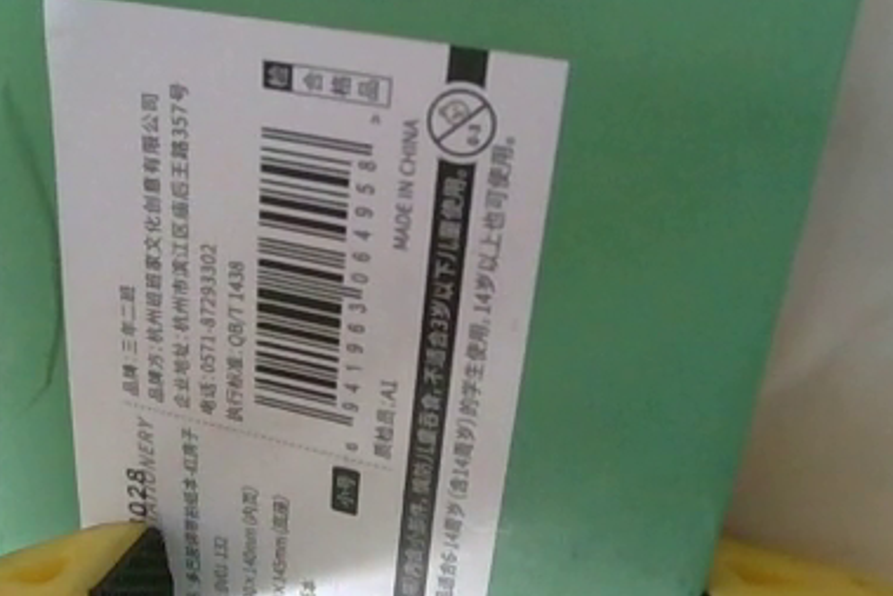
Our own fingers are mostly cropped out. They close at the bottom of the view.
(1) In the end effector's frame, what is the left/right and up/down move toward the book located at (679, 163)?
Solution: Right by 1.8 centimetres, up by 4.9 centimetres
